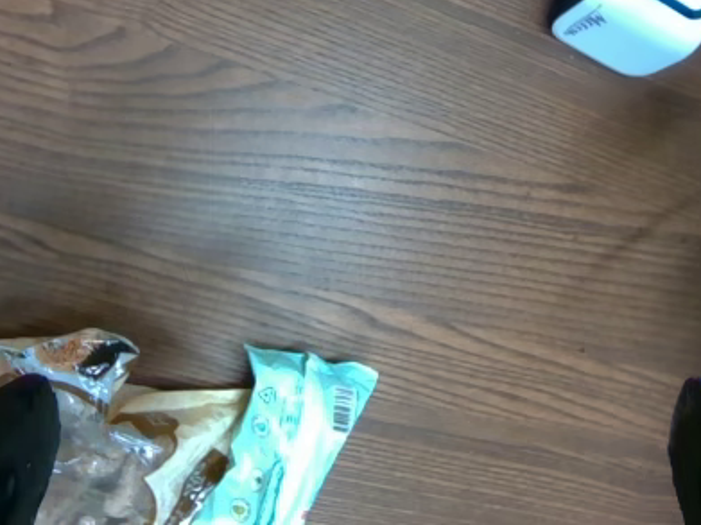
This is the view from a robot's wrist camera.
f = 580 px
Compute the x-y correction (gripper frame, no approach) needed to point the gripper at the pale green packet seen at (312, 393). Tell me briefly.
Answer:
It's 2.6 centimetres left and 16.7 centimetres down.
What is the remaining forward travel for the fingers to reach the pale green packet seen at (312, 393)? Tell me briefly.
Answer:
17.6 centimetres along the approach axis.
